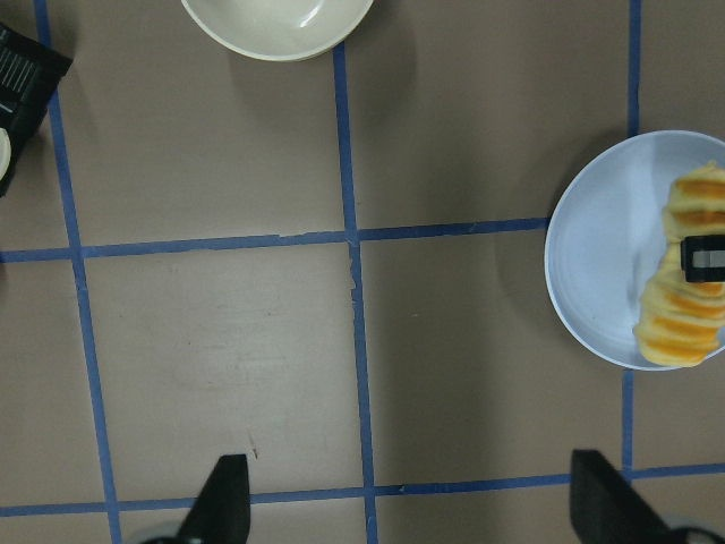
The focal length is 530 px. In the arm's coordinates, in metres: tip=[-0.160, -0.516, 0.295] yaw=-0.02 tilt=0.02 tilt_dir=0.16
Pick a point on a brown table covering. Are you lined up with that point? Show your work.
Brown table covering: pixel (227, 340)
Where the gripper would land: (374, 301)
Gap right in the picture ≈ -0.131 m
Gap up in the picture ≈ -0.033 m
Picture right, in the arm's axes = (cos(yaw), sin(yaw)) = (cos(-0.02), sin(-0.02)) = (1.000, -0.020)
Picture up, in the arm's axes = (-sin(yaw), cos(yaw)) = (0.020, 1.000)
Move = gap right × picture right + gap up × picture up = -0.131 × (1.000, -0.020) + (-0.033) × (0.020, 1.000) = (-0.132, -0.030) m
Goal = tip + move = (-0.160, -0.516) + (-0.132, -0.030) = (-0.292, -0.546) m
Distance to move = √((-0.132)² + (-0.030)²) = 0.135 m
Lined up (within 0.02 m)? 0.135 ≥ 0.02, so no
